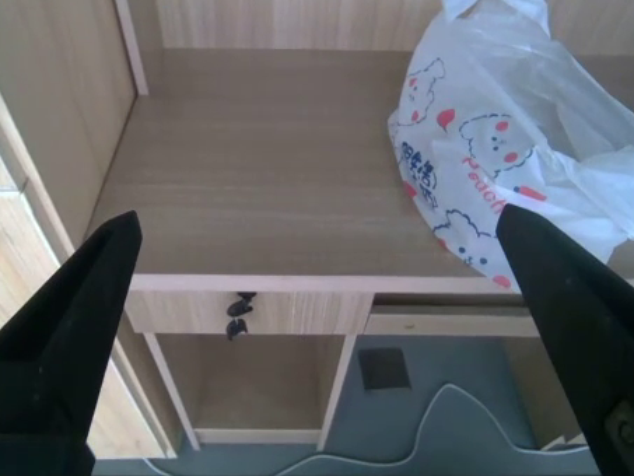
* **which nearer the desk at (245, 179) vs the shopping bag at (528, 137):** the shopping bag
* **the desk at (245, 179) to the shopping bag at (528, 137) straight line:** 29 centimetres
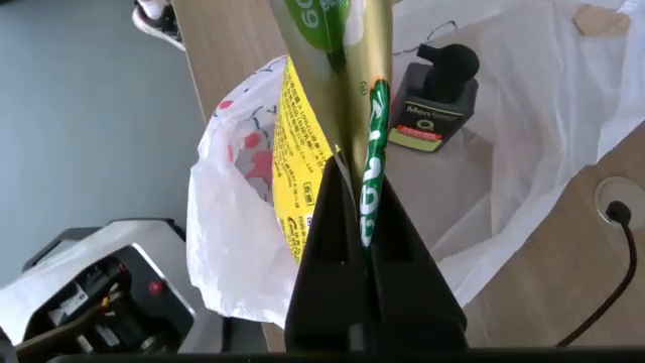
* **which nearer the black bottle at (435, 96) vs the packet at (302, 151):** the packet
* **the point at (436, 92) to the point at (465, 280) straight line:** 16 centimetres
